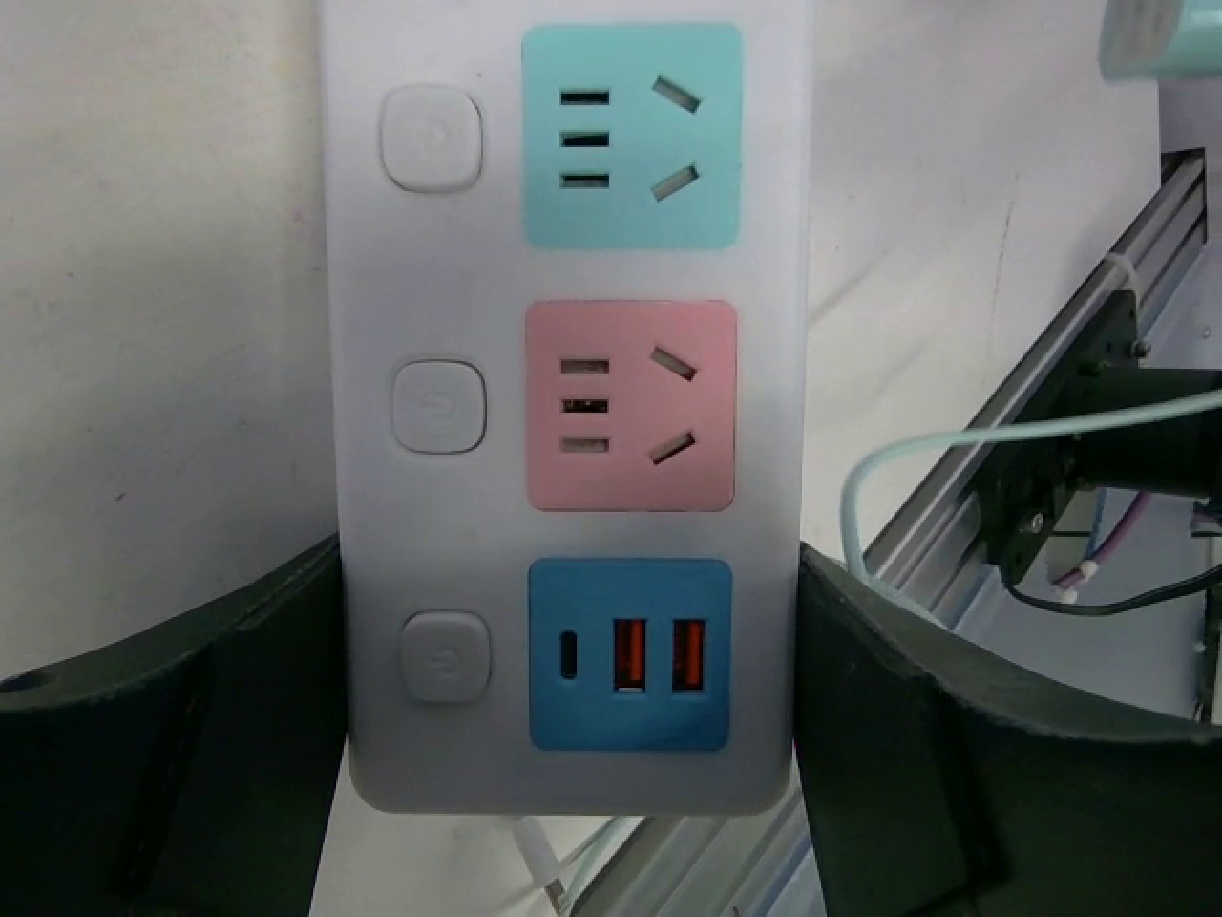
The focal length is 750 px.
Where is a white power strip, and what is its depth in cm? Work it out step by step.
Pixel: (566, 182)
Opposite edges: (337, 406), (800, 406)
Size in the image = 800 - 337 = 463 px
True size ≈ 7.2 cm
Depth = focal length * true size / size in the image = 750 * 7.2 / 463 = 11.7 cm
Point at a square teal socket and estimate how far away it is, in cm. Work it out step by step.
Pixel: (634, 106)
Opposite edges: (524, 136), (741, 136)
Size in the image = 741 - 524 = 217 px
True size ≈ 3.2 cm
Depth = focal length * true size / size in the image = 750 * 3.2 / 217 = 11.1 cm
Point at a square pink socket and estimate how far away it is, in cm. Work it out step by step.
Pixel: (631, 381)
Opposite edges: (527, 406), (736, 406)
Size in the image = 736 - 527 = 209 px
True size ≈ 3.2 cm
Depth = focal length * true size / size in the image = 750 * 3.2 / 209 = 11.5 cm
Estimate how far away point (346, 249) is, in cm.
11.4
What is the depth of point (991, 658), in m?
0.089
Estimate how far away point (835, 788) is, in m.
0.110
